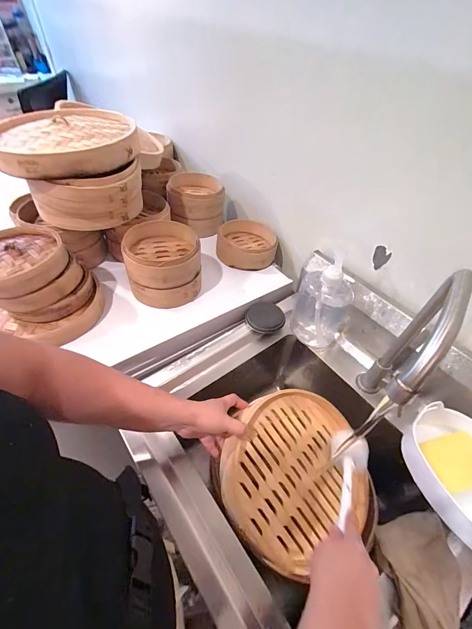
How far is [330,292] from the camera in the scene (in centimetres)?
50.3

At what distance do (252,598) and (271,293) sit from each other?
49.5cm

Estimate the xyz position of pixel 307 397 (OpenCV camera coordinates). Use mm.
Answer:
(129, 149, 521)

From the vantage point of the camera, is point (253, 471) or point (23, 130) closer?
point (253, 471)

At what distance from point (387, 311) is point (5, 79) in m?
2.202

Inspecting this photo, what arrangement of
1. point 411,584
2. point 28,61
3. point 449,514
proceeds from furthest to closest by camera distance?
point 28,61 → point 449,514 → point 411,584

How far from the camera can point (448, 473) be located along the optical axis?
0.421 m

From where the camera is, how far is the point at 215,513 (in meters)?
0.407

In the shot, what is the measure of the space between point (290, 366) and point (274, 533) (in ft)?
1.146

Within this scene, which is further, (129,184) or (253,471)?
(129,184)

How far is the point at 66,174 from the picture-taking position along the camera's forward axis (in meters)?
0.454

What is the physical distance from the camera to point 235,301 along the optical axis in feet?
2.017

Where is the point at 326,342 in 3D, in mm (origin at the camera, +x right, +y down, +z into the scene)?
(185, 56, 590)

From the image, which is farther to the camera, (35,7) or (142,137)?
(35,7)

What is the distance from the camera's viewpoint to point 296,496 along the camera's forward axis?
45.5 centimetres

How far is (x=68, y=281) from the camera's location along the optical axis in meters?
0.484

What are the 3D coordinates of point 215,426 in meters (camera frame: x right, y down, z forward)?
(-0.028, 0.158, 0.408)

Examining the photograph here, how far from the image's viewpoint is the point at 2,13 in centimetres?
168.7

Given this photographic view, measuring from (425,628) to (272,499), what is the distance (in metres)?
0.203

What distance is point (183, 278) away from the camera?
538 mm

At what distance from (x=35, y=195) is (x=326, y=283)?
53.2 centimetres

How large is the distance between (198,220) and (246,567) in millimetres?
671

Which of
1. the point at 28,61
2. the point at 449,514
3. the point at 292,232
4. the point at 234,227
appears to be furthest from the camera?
the point at 28,61
